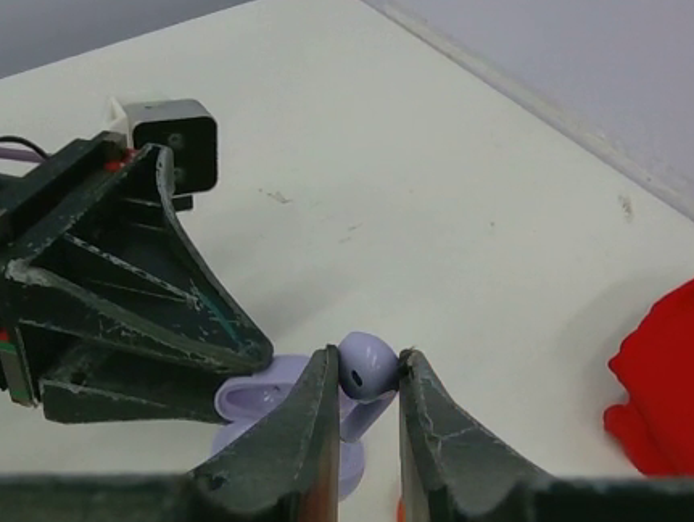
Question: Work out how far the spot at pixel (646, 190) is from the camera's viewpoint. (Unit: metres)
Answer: 0.542 m.

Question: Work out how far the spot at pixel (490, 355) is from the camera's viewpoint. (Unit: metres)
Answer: 0.419 m.

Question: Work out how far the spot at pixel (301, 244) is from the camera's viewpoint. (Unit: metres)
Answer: 0.473 m.

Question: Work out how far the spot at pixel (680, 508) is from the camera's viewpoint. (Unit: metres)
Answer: 0.031 m.

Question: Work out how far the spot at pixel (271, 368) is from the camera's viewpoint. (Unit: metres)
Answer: 0.199 m.

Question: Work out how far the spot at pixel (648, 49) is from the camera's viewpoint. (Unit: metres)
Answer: 0.492 m.

